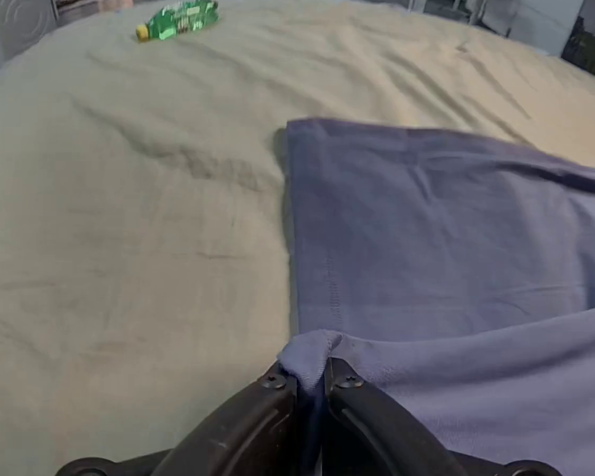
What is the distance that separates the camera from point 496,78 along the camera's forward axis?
367mm

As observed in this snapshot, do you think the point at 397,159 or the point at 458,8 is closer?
the point at 397,159

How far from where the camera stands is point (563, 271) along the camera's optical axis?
15.4 centimetres

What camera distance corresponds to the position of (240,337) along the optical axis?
136mm

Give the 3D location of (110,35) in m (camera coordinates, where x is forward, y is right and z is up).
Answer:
(0.432, -0.376, 0.395)

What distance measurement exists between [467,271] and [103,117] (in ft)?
1.09

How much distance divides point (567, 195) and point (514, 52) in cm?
61.8

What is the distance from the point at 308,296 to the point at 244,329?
35 mm

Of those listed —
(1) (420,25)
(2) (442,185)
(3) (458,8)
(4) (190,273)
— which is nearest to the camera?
(4) (190,273)

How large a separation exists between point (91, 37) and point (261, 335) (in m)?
0.70

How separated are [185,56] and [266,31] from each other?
0.14m

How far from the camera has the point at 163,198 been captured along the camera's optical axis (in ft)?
0.60

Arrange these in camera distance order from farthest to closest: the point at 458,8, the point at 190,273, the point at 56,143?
the point at 458,8, the point at 56,143, the point at 190,273

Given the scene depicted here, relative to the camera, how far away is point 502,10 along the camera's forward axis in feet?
7.65

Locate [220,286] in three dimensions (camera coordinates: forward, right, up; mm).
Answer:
(150, -39, -25)

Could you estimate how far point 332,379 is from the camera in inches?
3.46

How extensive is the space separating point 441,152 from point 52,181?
0.32 meters

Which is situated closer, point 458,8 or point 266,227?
point 266,227

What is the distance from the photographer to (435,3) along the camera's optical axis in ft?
10.71

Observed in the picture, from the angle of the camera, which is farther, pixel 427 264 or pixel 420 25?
pixel 420 25

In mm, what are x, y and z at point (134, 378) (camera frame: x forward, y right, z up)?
(120, -77, -67)

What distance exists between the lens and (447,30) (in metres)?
0.53

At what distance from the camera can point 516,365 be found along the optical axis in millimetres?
121
